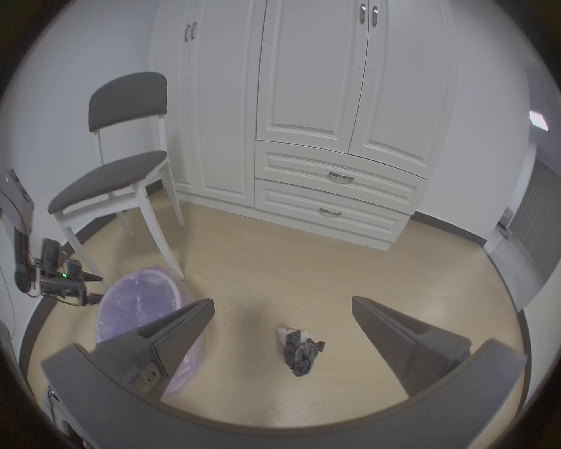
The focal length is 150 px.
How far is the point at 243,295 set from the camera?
20.39 inches

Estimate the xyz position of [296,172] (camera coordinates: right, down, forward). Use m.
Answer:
(0.074, -0.231, 0.655)

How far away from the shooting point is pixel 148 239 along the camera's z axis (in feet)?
2.187

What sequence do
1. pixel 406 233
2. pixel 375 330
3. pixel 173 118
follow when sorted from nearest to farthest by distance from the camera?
pixel 375 330 < pixel 173 118 < pixel 406 233

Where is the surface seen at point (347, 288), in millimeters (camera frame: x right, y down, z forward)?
(280, 263, 573)

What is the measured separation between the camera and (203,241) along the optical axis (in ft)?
2.334

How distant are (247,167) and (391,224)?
77.1 cm

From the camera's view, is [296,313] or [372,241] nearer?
[296,313]

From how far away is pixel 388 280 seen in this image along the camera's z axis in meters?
0.605

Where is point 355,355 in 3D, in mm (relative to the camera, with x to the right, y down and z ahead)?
(243, 419, 362)

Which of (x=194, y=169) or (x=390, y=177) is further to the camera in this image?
(x=194, y=169)

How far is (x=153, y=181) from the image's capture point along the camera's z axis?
103.3 centimetres

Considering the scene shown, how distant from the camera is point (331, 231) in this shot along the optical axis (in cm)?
79.7

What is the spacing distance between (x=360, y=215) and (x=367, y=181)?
0.571 ft

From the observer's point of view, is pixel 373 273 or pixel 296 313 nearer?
pixel 296 313

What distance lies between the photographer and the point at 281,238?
79.2 cm

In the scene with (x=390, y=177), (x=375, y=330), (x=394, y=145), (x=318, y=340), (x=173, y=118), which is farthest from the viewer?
(x=173, y=118)

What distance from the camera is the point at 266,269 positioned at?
625 mm

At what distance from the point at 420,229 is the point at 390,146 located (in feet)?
3.214

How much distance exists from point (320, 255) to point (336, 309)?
10.72 inches

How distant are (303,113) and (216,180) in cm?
57.5

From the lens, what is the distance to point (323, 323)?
17.94 inches

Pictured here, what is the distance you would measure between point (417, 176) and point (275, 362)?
854 mm
